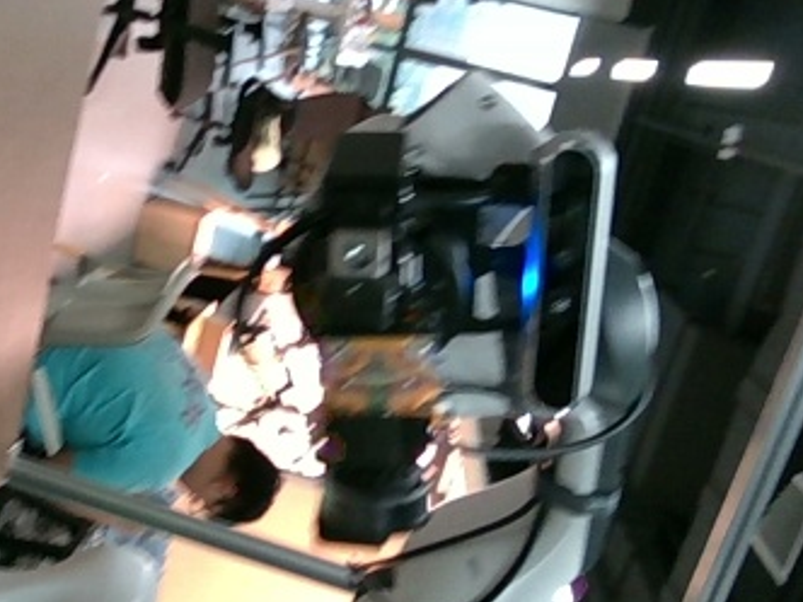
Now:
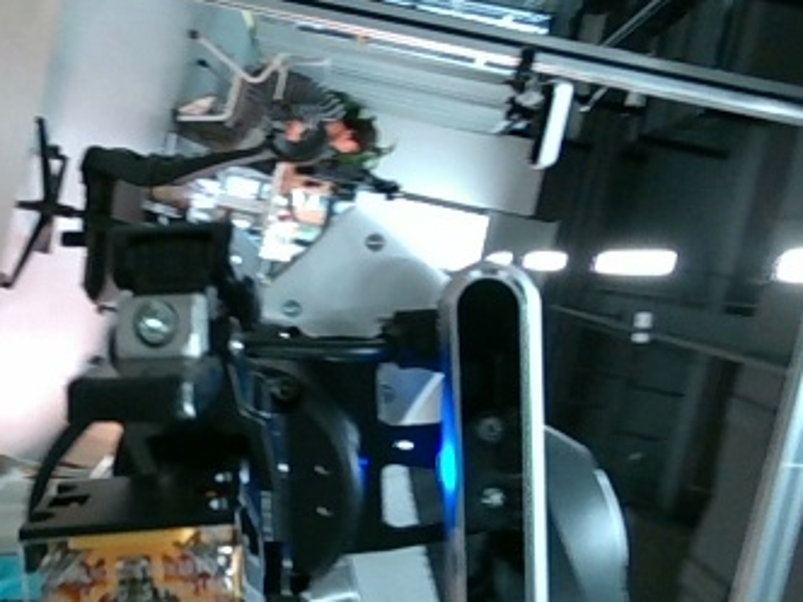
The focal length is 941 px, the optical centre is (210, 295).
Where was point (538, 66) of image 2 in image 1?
out of view
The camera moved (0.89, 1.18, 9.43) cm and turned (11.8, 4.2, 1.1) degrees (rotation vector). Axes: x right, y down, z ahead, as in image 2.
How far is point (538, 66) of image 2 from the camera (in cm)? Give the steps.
Match in image 1: out of view, so can't triangulate
Depth by eye ~ 120.0 cm
